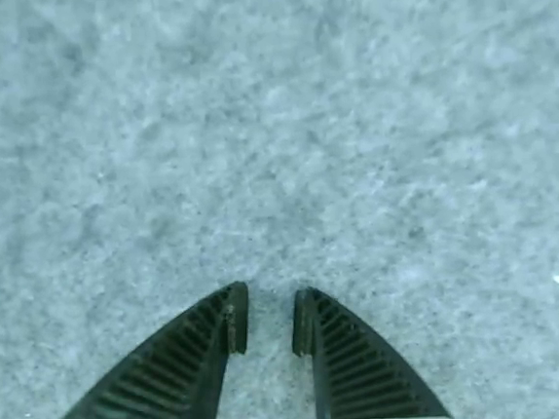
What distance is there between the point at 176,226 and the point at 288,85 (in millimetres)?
46

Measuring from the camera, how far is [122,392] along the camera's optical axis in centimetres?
8.3

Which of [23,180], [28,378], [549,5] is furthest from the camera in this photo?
[28,378]

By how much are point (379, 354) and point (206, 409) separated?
0.038m

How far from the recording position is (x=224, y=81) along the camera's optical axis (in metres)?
0.103

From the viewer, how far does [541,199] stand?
4.24 inches

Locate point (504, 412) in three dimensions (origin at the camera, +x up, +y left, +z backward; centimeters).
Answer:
(-6.0, -6.6, -12.8)

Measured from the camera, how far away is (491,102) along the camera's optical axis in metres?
0.101

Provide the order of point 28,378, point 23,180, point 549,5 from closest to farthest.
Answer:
point 549,5 → point 23,180 → point 28,378

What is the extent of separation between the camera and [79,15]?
0.101 metres

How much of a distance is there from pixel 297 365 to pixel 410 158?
6.7 cm

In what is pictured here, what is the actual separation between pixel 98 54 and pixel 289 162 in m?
0.051

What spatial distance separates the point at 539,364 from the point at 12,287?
5.91 inches

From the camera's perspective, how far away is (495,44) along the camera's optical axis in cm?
9.7

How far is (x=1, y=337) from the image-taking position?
0.432 feet

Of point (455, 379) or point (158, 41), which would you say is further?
point (455, 379)

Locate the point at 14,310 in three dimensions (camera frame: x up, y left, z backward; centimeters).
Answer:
(-2.9, 7.7, -12.8)

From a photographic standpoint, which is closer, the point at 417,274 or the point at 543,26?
the point at 543,26

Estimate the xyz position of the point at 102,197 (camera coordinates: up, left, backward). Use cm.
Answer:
(0.3, 4.6, -11.4)

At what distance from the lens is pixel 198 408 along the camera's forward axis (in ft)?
0.275

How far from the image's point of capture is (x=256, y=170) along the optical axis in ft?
0.356

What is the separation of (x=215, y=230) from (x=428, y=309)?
0.201 ft

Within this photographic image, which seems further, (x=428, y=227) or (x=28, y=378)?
(x=28, y=378)
